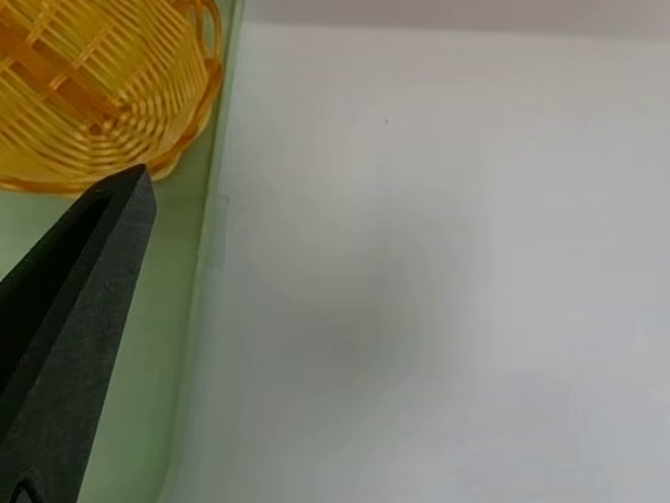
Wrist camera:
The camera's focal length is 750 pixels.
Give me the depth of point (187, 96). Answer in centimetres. Roughly 29 cm
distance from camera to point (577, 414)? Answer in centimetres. Roughly 28 cm
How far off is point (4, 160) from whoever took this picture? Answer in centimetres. Roughly 29 cm
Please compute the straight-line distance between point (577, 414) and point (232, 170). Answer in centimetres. Roughly 17 cm
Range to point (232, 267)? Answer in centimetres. Roughly 30 cm
